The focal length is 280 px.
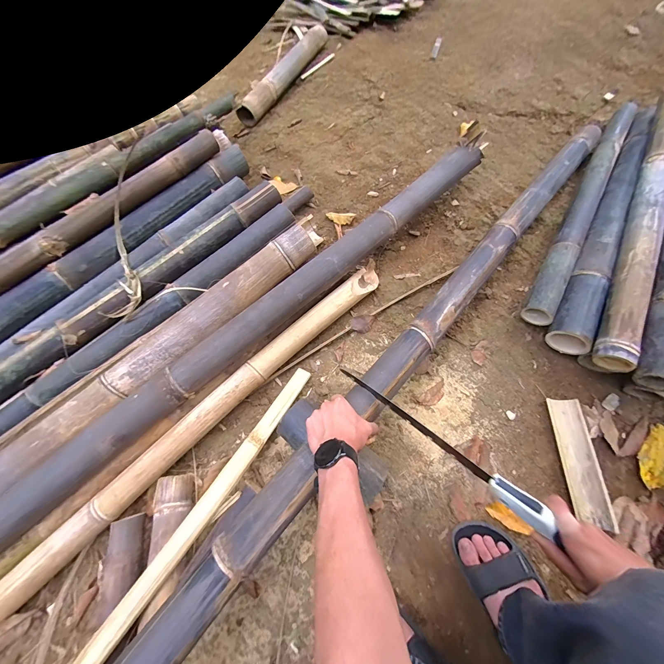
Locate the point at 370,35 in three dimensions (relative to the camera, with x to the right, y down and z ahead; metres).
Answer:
(0.201, -1.562, 1.468)

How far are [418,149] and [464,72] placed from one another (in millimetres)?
562

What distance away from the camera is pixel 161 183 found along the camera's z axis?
32.99 inches

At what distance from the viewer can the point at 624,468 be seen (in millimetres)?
533

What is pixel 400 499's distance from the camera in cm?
55.1

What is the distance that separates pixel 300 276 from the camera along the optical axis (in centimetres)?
62.6

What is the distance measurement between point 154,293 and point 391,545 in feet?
2.70

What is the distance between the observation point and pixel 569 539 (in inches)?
12.89

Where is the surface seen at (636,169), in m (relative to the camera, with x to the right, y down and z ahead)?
(0.777, -0.414, 0.712)

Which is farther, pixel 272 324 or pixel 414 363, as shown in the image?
pixel 272 324

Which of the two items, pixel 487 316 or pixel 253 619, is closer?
pixel 253 619

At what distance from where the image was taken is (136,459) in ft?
1.84

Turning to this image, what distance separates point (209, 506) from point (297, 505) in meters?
0.21

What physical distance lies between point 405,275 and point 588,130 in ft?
2.37

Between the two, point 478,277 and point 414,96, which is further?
point 414,96

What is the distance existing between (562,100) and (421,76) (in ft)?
1.88

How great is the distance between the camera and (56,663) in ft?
1.60

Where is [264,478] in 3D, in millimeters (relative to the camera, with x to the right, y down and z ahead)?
(-143, 312, 594)

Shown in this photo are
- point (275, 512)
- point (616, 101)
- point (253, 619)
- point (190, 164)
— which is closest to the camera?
point (275, 512)

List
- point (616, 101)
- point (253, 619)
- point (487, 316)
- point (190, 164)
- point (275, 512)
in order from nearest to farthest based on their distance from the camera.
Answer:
point (275, 512) < point (253, 619) < point (487, 316) < point (190, 164) < point (616, 101)

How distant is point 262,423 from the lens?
0.61 m

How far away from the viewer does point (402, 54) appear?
134.7 centimetres

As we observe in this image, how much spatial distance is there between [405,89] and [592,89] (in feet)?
2.23
